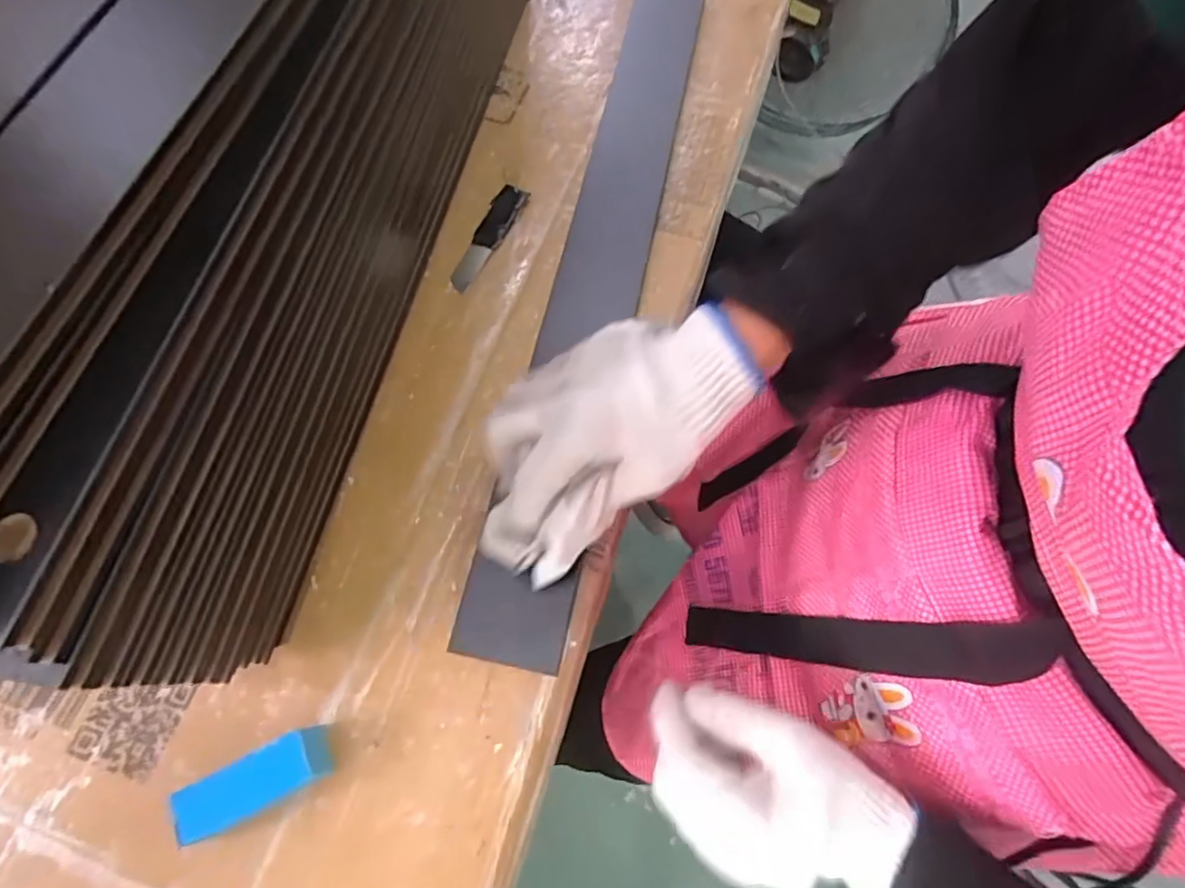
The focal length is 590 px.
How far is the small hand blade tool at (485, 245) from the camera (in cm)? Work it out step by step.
Edges: (517, 187), (456, 290)
Real span parallel to the image plane ≈ 9.2 cm
Span in the image = √((517 − 456)² + (290 − 187)²) = 120 px
Distance from the camera = focal length × real span / span in the image = 590 × 9.2 / 120 = 45.2 cm
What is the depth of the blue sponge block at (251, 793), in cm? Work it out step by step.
Edges: (173, 826), (330, 744)
Real span parallel to the image plane ≈ 8.8 cm
Span in the image = √((330 − 173)² + (826 − 744)²) = 177 px
Distance from the camera = focal length × real span / span in the image = 590 × 8.8 / 177 = 29.3 cm
